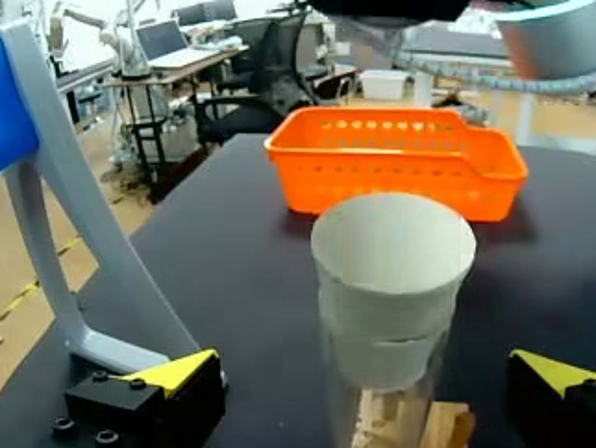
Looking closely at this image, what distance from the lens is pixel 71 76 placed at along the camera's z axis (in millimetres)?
2690

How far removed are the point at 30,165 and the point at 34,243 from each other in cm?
6.2

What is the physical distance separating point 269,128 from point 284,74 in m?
0.323

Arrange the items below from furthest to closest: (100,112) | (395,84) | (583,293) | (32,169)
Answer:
(100,112) > (395,84) > (583,293) > (32,169)

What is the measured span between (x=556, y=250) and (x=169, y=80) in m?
1.714

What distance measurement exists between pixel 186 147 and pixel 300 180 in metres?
2.231

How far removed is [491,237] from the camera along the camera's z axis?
0.391m

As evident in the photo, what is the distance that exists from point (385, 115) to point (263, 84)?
4.359 feet

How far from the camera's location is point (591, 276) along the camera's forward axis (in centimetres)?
31.4

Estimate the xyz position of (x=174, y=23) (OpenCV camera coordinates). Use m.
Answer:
(-0.795, -1.203, 2.102)

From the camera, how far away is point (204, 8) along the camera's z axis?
500.4 centimetres

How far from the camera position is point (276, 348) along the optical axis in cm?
30.8

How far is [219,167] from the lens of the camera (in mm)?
618

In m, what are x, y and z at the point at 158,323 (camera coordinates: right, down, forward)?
(-0.090, 0.062, 0.235)

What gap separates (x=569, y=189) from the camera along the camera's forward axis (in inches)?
17.87

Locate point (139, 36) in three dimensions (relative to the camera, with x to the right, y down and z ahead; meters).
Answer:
(-0.920, -1.021, 1.891)

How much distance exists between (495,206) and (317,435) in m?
0.308

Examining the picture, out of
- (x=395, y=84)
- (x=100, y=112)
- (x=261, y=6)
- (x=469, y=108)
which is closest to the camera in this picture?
(x=469, y=108)

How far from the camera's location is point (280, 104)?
169.4 cm

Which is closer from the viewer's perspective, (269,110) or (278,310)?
(278,310)

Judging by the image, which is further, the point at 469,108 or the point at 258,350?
the point at 469,108

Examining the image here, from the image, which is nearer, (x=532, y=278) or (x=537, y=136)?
(x=532, y=278)

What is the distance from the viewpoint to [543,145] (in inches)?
85.30
